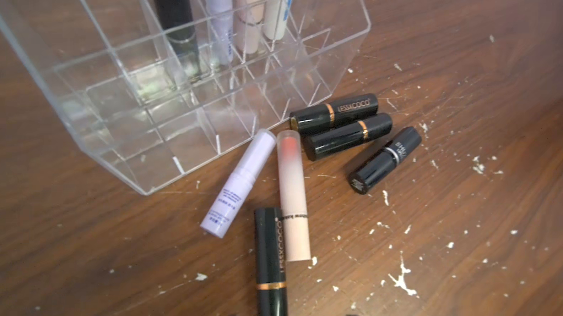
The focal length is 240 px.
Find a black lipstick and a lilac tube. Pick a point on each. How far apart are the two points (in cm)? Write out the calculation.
Black lipstick: pixel (381, 164), depth ≈ 19.9 cm
Lilac tube: pixel (232, 196), depth ≈ 16.4 cm
Offset in the image plane ≈ 11.8 cm
Depth offset = 19.9 − 16.4 = 3.5 cm
Straight-line distance = √(offset in the image plane² + depth offset²) = √(11.8² + 3.5²) = 12.3 cm
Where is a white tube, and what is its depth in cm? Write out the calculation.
Pixel: (291, 172)
Edges: (286, 130), (298, 260)
Size in pixels = √((298 − 286)² + (260 − 130)²) = 131 px
Physical size ≈ 9.3 cm
Depth = focal length × physical size ÷ size in pixels = 240 × 9.3 ÷ 131 = 17.0 cm
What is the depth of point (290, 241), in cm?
16.8
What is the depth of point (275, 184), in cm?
19.2
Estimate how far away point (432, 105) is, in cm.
25.8
